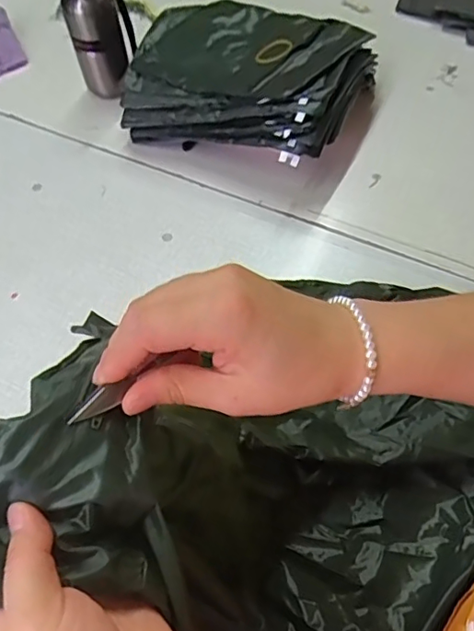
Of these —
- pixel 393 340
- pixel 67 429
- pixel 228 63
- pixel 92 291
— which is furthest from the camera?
pixel 228 63

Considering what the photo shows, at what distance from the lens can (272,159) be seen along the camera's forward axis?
0.835 metres

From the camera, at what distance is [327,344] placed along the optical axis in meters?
0.248

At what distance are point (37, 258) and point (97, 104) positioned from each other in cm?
31.3

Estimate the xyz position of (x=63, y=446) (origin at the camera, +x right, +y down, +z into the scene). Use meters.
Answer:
(-0.075, 0.058, 0.233)

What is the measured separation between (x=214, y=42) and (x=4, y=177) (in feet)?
1.259

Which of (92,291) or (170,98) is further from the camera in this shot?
(170,98)

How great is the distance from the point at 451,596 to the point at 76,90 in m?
0.923

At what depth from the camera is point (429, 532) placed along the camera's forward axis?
50.4 centimetres

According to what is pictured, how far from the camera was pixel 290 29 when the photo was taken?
0.956m

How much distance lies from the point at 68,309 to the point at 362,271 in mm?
381

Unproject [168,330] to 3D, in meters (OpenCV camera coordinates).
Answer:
(-0.028, 0.008, 0.230)

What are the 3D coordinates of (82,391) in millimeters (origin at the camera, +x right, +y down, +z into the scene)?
(-70, 37, 249)

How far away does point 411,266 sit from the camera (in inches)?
28.27

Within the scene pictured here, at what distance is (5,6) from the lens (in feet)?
3.508

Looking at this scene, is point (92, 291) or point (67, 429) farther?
point (92, 291)

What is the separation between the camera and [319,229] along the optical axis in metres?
0.768

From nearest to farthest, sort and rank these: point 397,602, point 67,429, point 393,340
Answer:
point 67,429
point 393,340
point 397,602

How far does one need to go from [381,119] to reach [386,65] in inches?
3.83

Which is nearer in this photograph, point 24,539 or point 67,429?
point 24,539

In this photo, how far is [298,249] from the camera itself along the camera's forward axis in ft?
2.475

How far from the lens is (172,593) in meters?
0.238

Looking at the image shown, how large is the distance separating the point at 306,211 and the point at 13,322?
1.366ft
